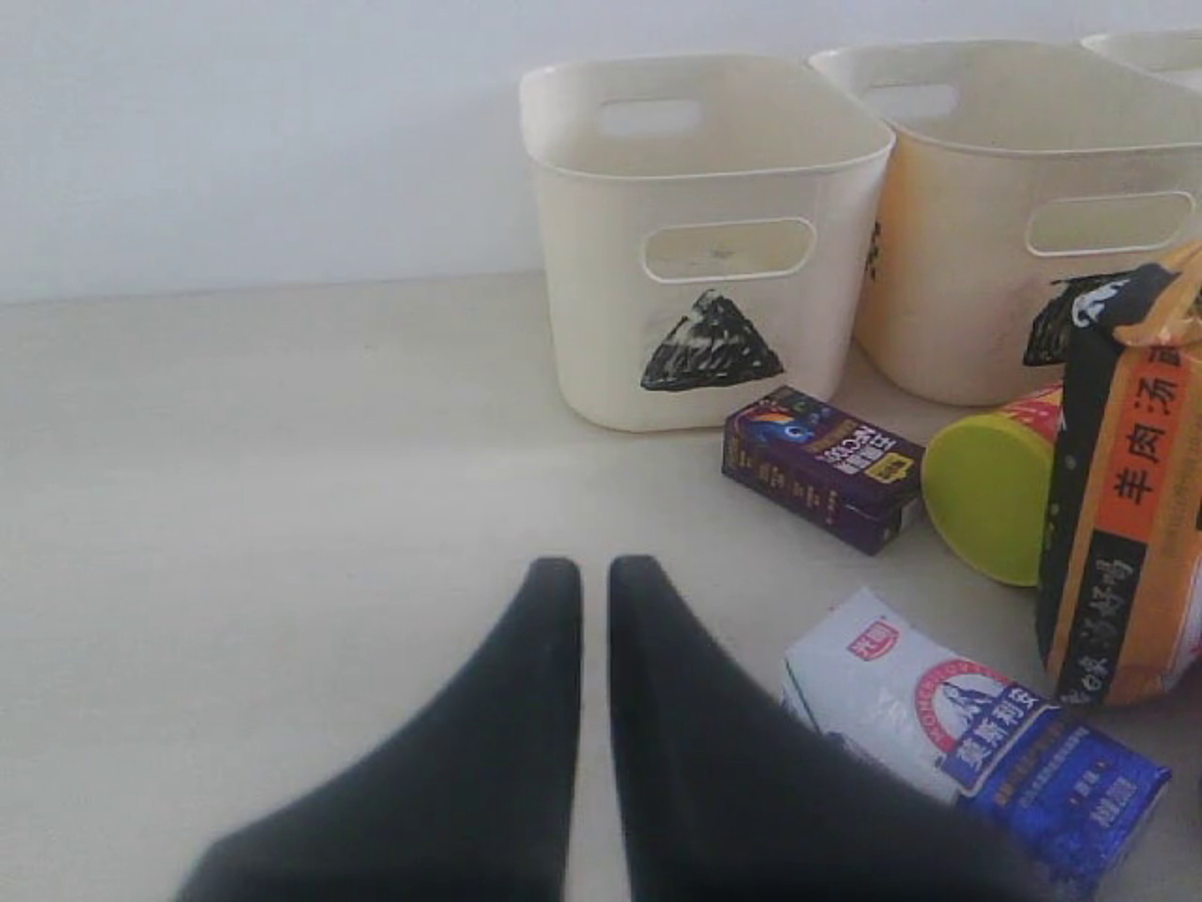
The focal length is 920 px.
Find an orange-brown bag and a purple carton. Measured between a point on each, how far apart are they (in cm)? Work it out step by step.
Orange-brown bag: pixel (1127, 508), depth ≈ 26.9 cm
Purple carton: pixel (821, 463), depth ≈ 40.2 cm
Offset across the image ≈ 5.6 cm
Depth offset = 40.2 − 26.9 = 13.3 cm
Distance = √(offset across the image² + depth offset²) = √(5.6² + 13.3²) = 14.4 cm
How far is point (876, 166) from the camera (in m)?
0.420
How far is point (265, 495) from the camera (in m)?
0.450
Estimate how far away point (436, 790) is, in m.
0.064
